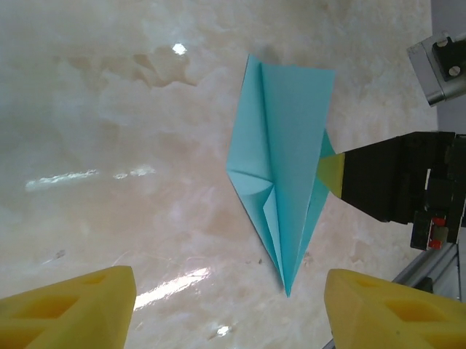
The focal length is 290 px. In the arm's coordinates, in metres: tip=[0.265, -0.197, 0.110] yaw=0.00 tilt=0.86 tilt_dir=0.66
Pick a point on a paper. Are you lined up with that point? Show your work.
Paper: pixel (280, 141)
Spot straight below the gripper: (115, 238)
Gap right in the image ≈ 0.122 m
Gap up in the image ≈ 0.068 m
Image right, in the arm's axes = (cos(yaw), sin(yaw)) = (cos(0.00), sin(0.00)) = (1.000, 0.000)
Image up, in the arm's axes = (-sin(yaw), cos(yaw)) = (0.000, 1.000)
Move = gap right * image right + gap up * image up = 0.122 * (1.000, 0.000) + 0.068 * (0.000, 1.000) = (0.122, 0.068) m
Target = tip + move = (0.265, -0.197) + (0.122, 0.068) = (0.387, -0.129) m
Distance to move = sqrt(0.122^2 + 0.068^2) = 0.140 m
Lined up (within 0.02 m)? 0.140 >= 0.02, so no
